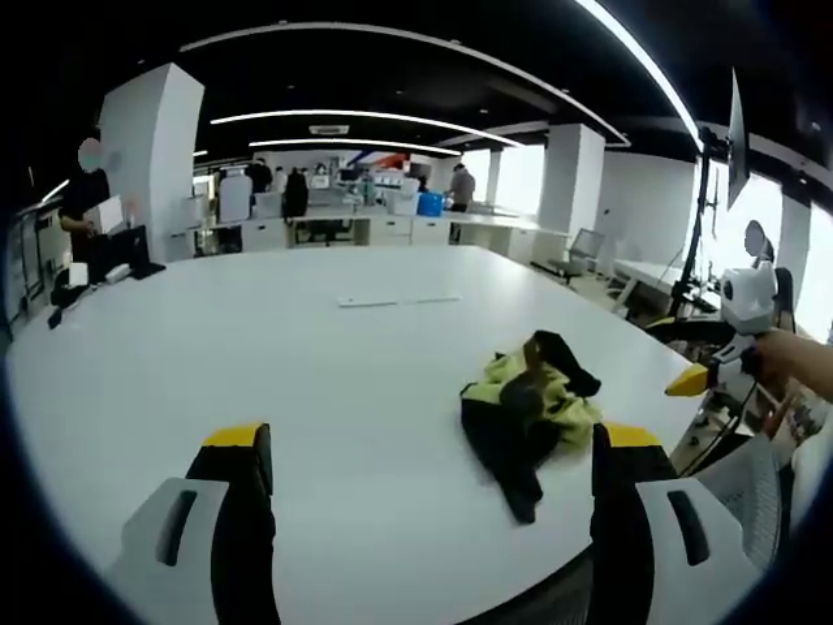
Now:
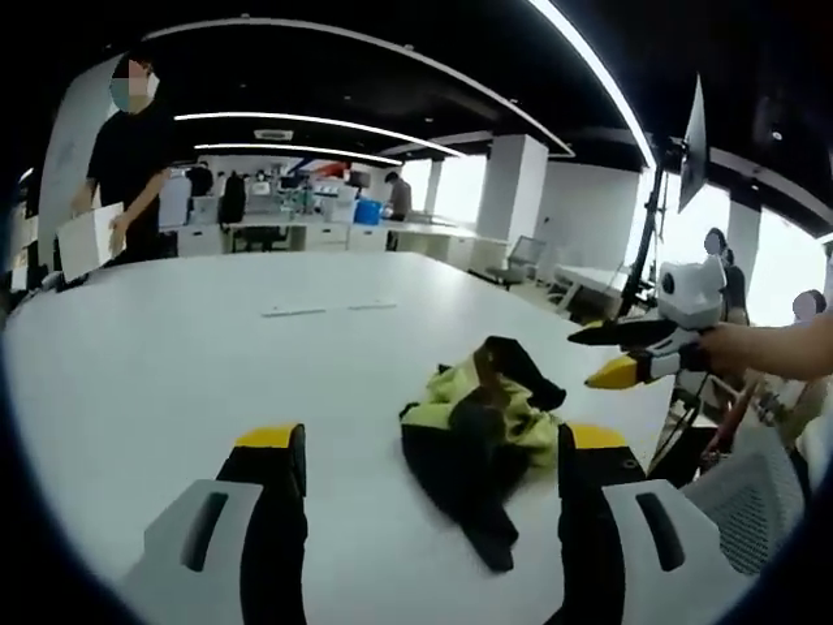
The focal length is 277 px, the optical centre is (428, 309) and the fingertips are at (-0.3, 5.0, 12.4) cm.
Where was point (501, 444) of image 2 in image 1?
[538, 420]
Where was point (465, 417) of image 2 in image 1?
[512, 396]
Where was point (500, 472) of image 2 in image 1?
[535, 443]
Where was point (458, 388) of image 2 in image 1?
[509, 372]
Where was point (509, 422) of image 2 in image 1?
[547, 402]
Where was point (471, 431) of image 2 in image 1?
[515, 407]
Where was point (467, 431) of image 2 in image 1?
[511, 407]
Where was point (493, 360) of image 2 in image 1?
[540, 350]
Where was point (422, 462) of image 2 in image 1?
[475, 430]
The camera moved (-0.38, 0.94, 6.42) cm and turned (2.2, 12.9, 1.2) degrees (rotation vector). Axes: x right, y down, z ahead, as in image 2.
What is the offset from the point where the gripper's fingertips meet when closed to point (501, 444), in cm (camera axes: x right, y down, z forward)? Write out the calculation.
Same point in image 1: (538, 420)
Lens distortion: too large to triangulate
Estimated depth ≈ 21.6 cm
Right of the camera ≈ 6.4 cm
Down from the camera ≈ 11.8 cm
From the fingertips = (right, down, depth) − fingertips = (6.4, 11.8, 21.6) − (-0.3, 5.0, 12.4) = (6.7, 6.8, 9.2) cm
If I closed now, would that point be between the fingertips? no
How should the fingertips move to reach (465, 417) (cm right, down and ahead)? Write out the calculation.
Same point in image 1: (512, 396)
Lens distortion: too large to triangulate
Estimated depth ≈ 21.8 cm
Right of the camera ≈ 3.1 cm
Down from the camera ≈ 9.0 cm
From the fingertips = (right, down, depth) − fingertips = (3.1, 9.0, 21.8) − (-0.3, 5.0, 12.4) = (3.4, 4.0, 9.4) cm
If I closed now, would that point be between the fingertips? no
